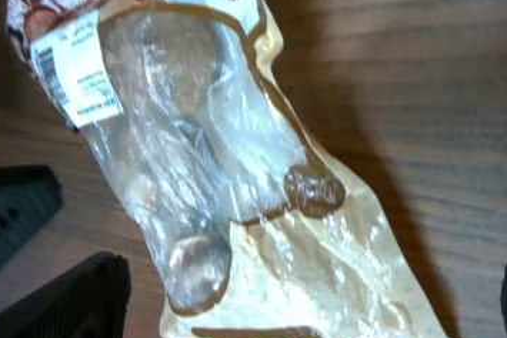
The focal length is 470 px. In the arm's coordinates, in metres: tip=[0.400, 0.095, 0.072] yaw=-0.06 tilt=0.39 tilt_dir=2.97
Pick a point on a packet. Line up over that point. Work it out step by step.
Packet: pixel (146, 34)
Spot straight below the gripper: (411, 131)
Error right in the picture: about -0.088 m
Error up in the picture: about 0.032 m
Picture right, in the arm's axes = (cos(yaw), sin(yaw)) = (cos(-0.06), sin(-0.06)) = (0.998, -0.060)
Picture up, in the arm's axes = (-sin(yaw), cos(yaw)) = (0.060, 0.998)
Move = error right * picture right + error up * picture up = -0.088 * (0.998, -0.060) + 0.032 * (0.060, 0.998) = (-0.086, 0.037) m
Goal = tip + move = (0.400, 0.095) + (-0.086, 0.037) = (0.314, 0.132) m
Length of the move = sqrt((-0.086)^2 + 0.037^2) = 0.094 m
Lined up before moving (within 0.02 m)? 0.094 >= 0.02, so no
